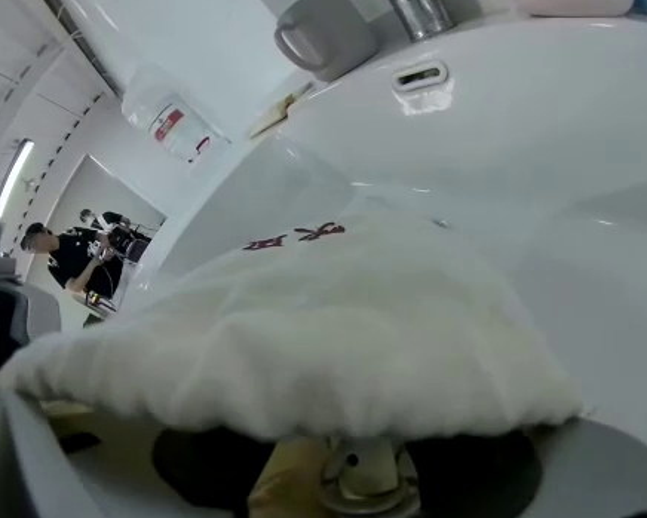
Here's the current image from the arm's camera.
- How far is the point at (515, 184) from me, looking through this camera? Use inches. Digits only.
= 5.7
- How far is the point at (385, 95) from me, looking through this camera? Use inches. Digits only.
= 7.4
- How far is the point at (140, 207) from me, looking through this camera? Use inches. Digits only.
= 50.7
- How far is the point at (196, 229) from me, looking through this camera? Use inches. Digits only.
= 14.0
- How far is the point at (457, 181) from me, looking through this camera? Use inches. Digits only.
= 7.5
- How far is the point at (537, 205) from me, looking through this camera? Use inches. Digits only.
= 5.3
